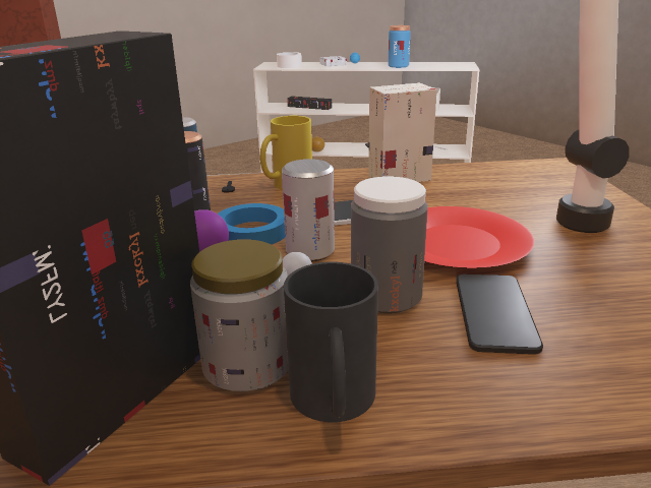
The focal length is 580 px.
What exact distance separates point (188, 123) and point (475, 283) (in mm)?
504

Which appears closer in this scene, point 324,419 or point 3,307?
point 3,307

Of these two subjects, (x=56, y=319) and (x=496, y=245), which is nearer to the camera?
(x=56, y=319)

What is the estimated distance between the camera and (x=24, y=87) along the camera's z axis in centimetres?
35.7

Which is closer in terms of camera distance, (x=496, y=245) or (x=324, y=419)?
(x=324, y=419)

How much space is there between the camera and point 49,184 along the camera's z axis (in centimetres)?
38.6

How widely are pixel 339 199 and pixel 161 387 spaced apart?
50.4 centimetres

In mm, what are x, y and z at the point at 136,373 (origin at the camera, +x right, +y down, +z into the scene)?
(-163, 112, 497)

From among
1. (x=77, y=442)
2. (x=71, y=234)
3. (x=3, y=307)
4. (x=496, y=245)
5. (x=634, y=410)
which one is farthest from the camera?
(x=496, y=245)

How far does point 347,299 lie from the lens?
523 mm

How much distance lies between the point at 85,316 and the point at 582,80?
66.3cm

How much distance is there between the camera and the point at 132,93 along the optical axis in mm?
433

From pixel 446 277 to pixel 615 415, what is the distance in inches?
10.42

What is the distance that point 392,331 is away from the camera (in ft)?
2.005

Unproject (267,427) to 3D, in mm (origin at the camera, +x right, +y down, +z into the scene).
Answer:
(-50, 156, 488)

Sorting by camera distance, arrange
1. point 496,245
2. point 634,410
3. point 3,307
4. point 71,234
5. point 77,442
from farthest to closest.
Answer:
point 496,245
point 634,410
point 77,442
point 71,234
point 3,307

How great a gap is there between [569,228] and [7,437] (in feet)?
2.399

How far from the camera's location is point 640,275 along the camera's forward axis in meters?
0.710

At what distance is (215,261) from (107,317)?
0.100 metres

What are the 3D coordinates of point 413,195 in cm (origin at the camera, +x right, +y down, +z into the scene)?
(9.1, -5.0, 59.3)

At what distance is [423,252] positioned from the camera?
0.630 meters

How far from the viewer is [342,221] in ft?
2.819

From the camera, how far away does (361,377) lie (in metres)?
0.482
